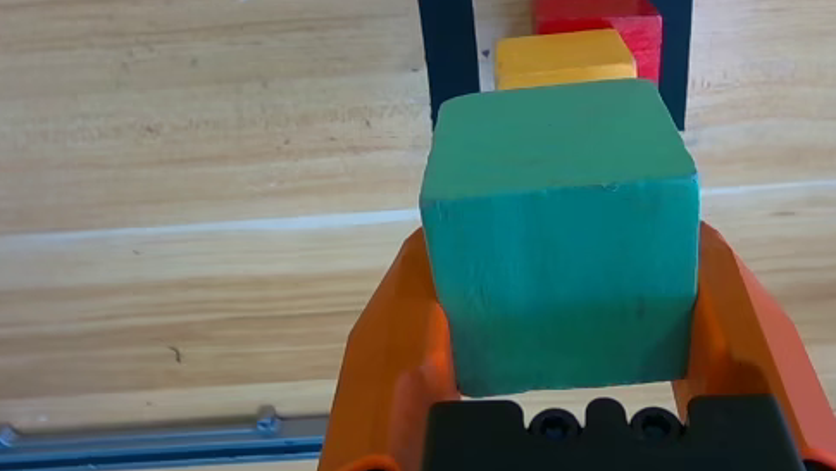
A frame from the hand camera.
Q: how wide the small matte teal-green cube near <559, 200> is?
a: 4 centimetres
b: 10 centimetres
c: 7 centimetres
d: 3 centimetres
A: a
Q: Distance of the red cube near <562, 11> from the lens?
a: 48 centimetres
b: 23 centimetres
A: b
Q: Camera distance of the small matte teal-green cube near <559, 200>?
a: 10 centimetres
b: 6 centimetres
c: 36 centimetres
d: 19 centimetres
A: a
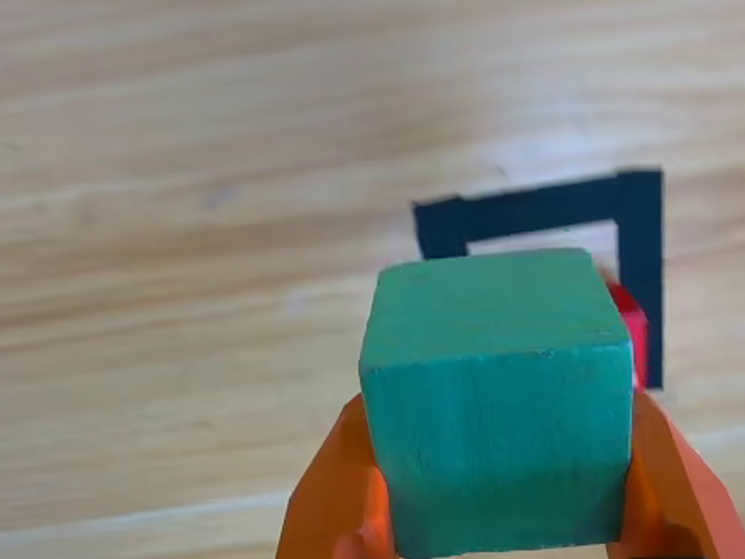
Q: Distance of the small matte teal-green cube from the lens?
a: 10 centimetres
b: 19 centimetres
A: a
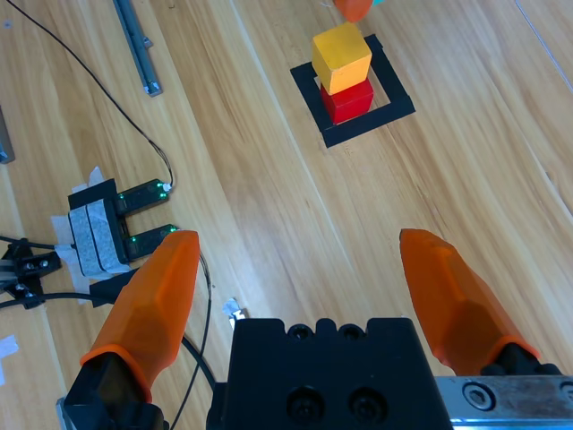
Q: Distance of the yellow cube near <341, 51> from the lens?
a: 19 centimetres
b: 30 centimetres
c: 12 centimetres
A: b
